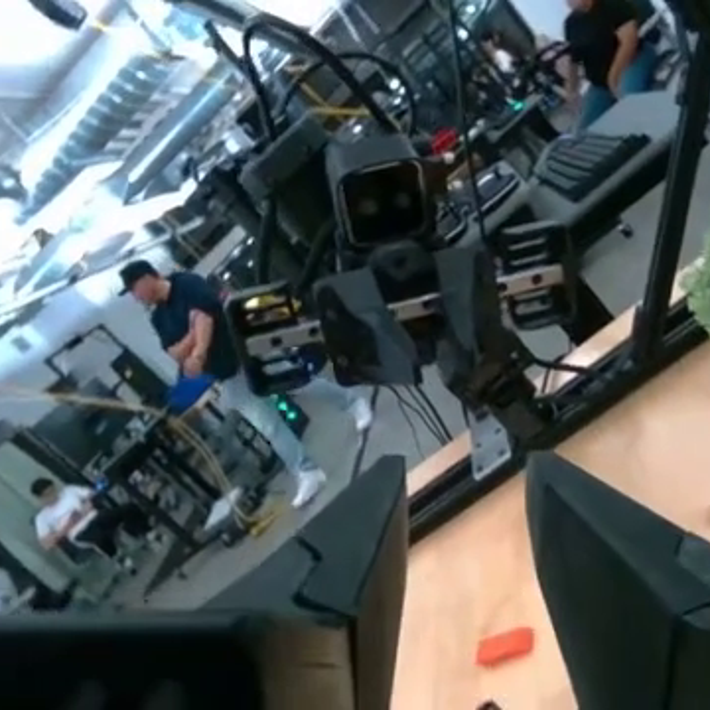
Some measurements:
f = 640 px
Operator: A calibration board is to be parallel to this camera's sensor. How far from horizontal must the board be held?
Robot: 79 degrees
